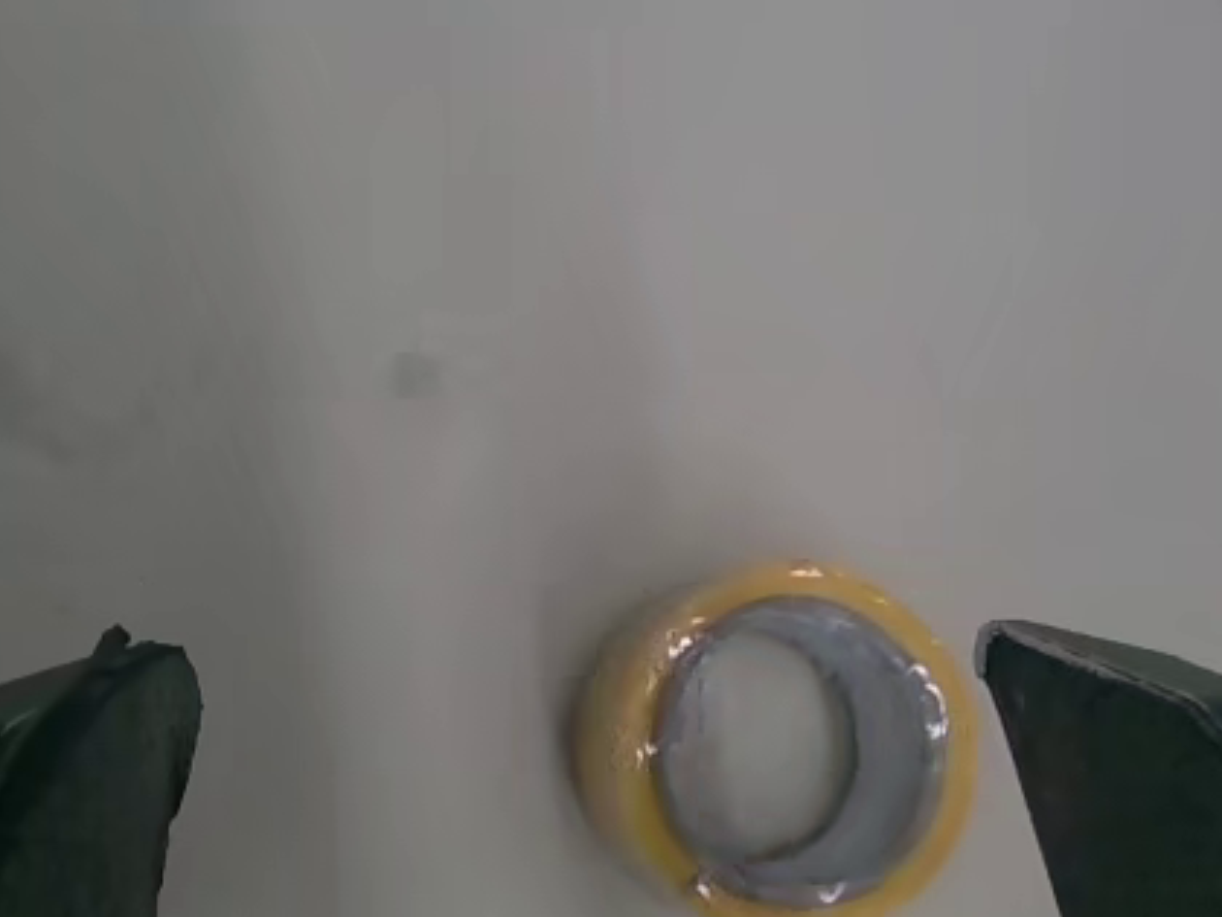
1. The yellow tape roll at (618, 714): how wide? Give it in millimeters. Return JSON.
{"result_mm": 43}
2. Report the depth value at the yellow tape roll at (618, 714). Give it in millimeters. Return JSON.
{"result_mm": 127}
